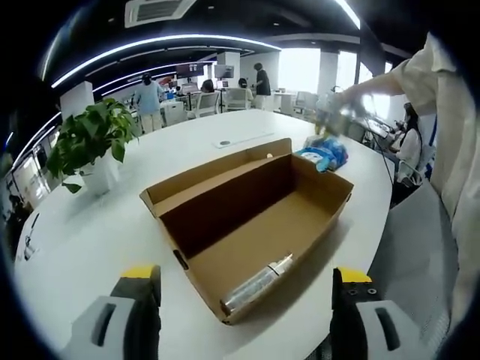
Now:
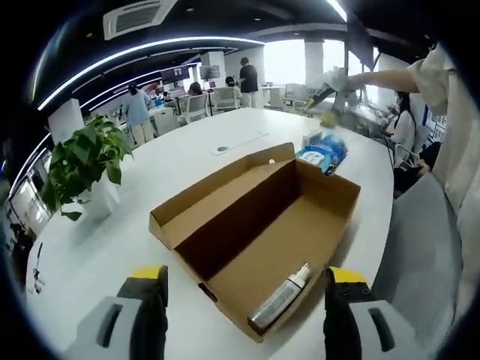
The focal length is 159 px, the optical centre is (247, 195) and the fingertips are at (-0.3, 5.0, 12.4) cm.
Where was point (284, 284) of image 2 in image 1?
[264, 271]
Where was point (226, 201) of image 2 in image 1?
[216, 183]
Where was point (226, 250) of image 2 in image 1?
[211, 231]
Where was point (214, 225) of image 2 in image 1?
[202, 204]
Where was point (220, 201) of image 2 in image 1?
[211, 183]
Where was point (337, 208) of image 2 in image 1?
[330, 206]
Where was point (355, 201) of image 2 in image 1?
[346, 198]
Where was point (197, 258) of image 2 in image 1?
[181, 232]
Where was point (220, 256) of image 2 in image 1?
[204, 237]
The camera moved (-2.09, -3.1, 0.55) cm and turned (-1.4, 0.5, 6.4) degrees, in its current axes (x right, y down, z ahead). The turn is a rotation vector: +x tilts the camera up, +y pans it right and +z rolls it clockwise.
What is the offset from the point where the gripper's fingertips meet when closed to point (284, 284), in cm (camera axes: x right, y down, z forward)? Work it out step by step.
Same point in image 1: (264, 271)
Lens distortion: too large to triangulate
Estimated depth ~ 19.1 cm
Right of the camera ~ 5.1 cm
Down from the camera ~ 12.2 cm
From the fingertips = (right, down, depth) - fingertips = (5.1, 12.2, 19.1) - (-0.3, 5.0, 12.4) = (5.4, 7.2, 6.7) cm
Between the fingers? no
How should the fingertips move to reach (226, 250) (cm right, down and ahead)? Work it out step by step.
Same point in image 1: (211, 231)
Lens distortion: small
Corrected for the turn = (211, 231) rotated by (1.4, -0.5, -6.4) degrees = (214, 231)
Shift in y = 231 - 250 = -19 px
Pixels from centre = 231 - 195 = 36 px
Depth = (focal length * move down - pixels from centre * move ahead) / shift = (159 * (-3.1) - 36 * 0.55) / (-19) = (-492.9 - 19.8) / (-19) = -512.7 / (-19) = 27.0 cm
Right of the camera ~ -3.8 cm
Down from the camera ~ 9.7 cm
From the fingertips = (right, down, depth) - fingertips = (-3.8, 9.7, 27.0) - (-0.3, 5.0, 12.4) = (-3.5, 4.7, 14.6) cm
Between the fingers? no
